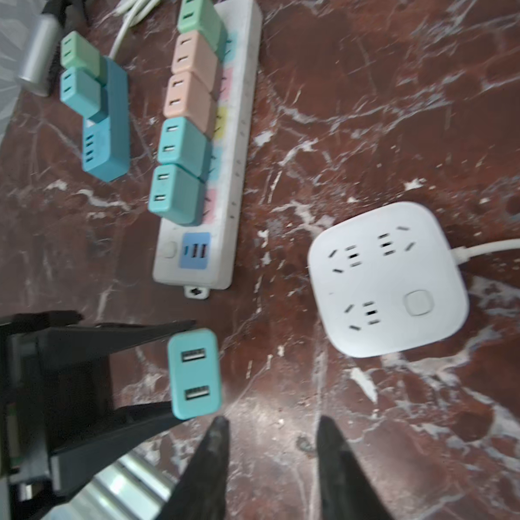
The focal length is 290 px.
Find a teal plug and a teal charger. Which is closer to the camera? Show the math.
Teal plug: pixel (191, 347), depth ≈ 15.7 cm
Teal charger: pixel (177, 190), depth ≈ 25.5 cm
Comparison: 15.7 < 25.5
Answer: teal plug
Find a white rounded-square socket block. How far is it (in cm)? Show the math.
Pixel: (388, 286)
Edge pixels: (317, 305), (454, 258)
Apparent size = √((454 - 317)² + (305 - 258)²) = 145 px
Real size ≈ 10.0 cm
Distance from the camera = focal length × real size / apparent size = 290 × 10.0 / 145 = 20.0 cm
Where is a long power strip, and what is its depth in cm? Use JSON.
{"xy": [194, 251], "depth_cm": 28.7}
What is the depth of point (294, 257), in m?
0.277
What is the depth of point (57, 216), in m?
0.436
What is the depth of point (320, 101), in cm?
29.5
